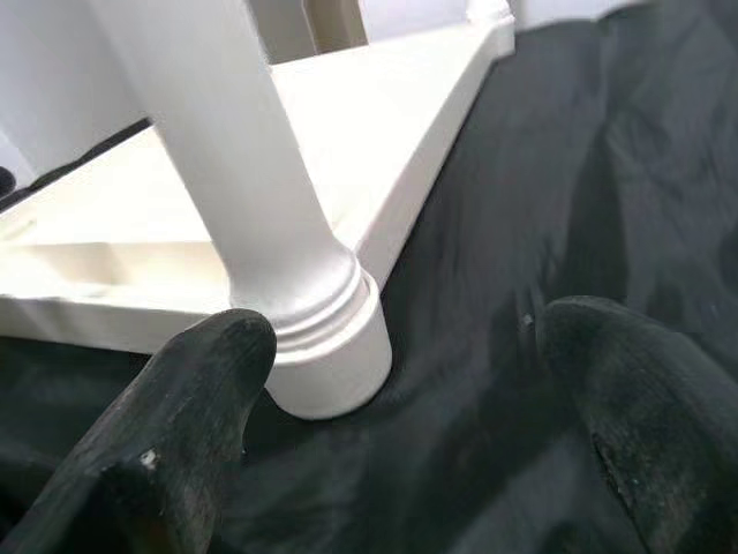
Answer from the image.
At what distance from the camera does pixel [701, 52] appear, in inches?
In this image, the depth of pixel [701, 52] is roughly 13.1 in.
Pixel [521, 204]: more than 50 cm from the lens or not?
Nope.
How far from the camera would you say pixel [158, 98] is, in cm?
The z-distance from the camera to pixel [158, 98] is 11.7 cm.
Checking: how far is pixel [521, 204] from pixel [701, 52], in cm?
The Euclidean distance from pixel [521, 204] to pixel [701, 52] measures 21.8 cm.
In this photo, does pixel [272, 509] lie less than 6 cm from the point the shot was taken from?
Nope.
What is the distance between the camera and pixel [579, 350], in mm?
The z-distance from the camera to pixel [579, 350] is 87 mm.
